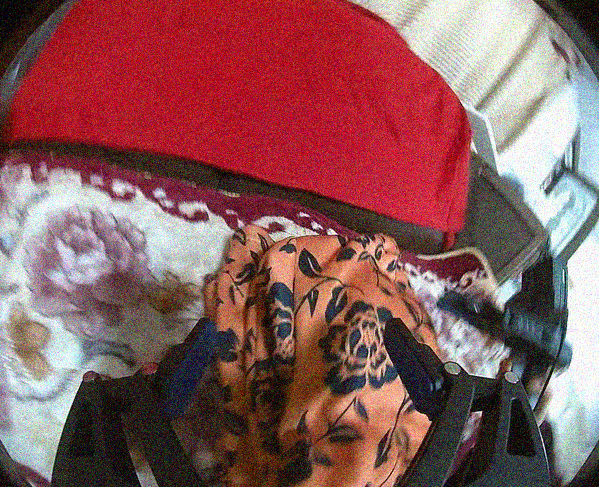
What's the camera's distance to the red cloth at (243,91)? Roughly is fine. Approximately 351 millimeters.
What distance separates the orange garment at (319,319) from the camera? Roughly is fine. About 172 millimeters.
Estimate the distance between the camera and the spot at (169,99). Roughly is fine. 298 millimeters or so.
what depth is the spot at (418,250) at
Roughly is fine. Roughly 641 millimeters from the viewpoint.
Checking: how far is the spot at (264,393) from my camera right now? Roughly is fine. Roughly 135 millimeters.
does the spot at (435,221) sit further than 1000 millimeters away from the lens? no
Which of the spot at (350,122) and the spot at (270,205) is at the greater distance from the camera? Looks like the spot at (350,122).
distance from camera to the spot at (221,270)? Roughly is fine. It's roughly 218 millimeters from the lens.
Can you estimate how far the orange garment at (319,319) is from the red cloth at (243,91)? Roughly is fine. Looks like 398 millimeters.
